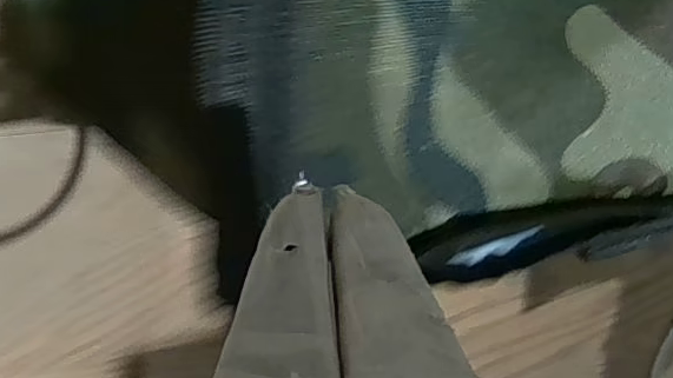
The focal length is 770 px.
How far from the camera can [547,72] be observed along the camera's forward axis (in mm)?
233

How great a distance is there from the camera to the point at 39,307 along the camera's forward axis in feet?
1.186

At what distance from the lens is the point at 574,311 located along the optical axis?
68.9cm

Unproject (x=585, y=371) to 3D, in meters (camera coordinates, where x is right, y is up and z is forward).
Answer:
(0.238, -0.177, 0.752)

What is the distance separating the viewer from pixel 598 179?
0.267 m

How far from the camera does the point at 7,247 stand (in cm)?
34.0

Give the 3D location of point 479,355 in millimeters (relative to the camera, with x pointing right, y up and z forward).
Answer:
(113, -135, 622)

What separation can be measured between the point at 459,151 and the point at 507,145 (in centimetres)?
1.9

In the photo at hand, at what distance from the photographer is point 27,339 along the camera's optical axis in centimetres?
36.4

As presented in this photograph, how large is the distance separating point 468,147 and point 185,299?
9.30 inches

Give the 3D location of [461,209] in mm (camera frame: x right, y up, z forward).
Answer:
(37, -7, 237)

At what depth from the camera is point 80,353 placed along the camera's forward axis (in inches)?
15.20

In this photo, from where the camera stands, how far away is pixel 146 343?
0.411 m

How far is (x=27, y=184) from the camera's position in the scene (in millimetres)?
336

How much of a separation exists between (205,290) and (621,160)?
0.774 ft
